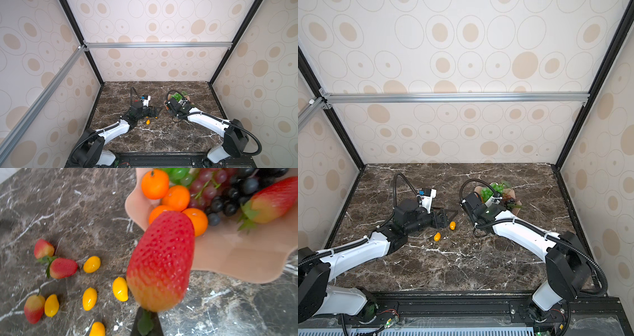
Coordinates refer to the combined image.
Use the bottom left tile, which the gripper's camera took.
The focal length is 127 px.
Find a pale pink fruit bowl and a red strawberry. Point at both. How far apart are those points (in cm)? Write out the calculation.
Pale pink fruit bowl: pixel (241, 254), depth ≈ 15.9 cm
Red strawberry: pixel (162, 261), depth ≈ 6.8 cm
Difference across the image ≈ 11.0 cm
Depth difference = 15.9 − 6.8 = 9.1 cm
Straight-line distance = √(difference across the image² + depth difference²) = √(11.0² + 9.1²) = 14.3 cm
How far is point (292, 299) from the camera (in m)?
0.17
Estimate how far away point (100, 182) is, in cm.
29.7
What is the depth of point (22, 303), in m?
0.31
